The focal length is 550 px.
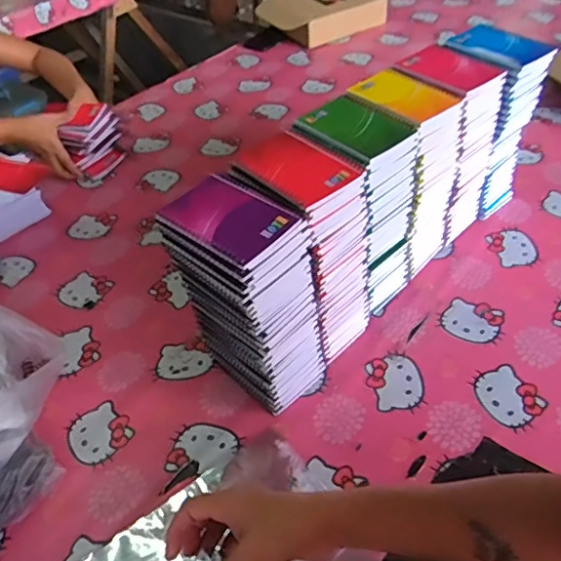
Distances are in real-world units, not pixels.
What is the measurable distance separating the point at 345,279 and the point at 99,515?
0.399m

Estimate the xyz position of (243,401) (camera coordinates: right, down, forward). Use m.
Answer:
(-0.048, 0.159, 0.733)

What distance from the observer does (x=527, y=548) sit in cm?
41.5

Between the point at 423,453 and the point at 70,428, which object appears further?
the point at 70,428

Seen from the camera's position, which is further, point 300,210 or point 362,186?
point 362,186

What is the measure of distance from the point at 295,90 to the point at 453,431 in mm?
954

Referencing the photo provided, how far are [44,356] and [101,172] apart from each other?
509mm

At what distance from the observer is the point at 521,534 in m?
0.413

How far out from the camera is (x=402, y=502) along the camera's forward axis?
0.440m

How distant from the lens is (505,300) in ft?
2.662

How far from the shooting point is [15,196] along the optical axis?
0.917 metres

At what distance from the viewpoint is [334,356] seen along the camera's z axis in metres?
0.754

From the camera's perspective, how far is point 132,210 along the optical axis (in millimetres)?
1062

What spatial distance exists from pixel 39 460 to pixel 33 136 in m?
0.676

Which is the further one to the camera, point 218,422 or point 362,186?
point 218,422

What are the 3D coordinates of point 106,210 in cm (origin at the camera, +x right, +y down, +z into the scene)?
(-33.3, -13.5, 107.0)

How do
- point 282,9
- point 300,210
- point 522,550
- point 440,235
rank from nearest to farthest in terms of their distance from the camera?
point 522,550 < point 300,210 < point 440,235 < point 282,9

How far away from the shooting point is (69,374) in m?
0.799

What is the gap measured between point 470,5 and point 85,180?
136.3cm

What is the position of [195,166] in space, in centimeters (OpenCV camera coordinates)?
(-17.4, -23.5, 113.6)

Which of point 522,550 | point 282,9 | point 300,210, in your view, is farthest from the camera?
point 282,9

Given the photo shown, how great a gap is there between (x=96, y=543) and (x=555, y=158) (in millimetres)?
1043

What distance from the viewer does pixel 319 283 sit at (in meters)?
0.648
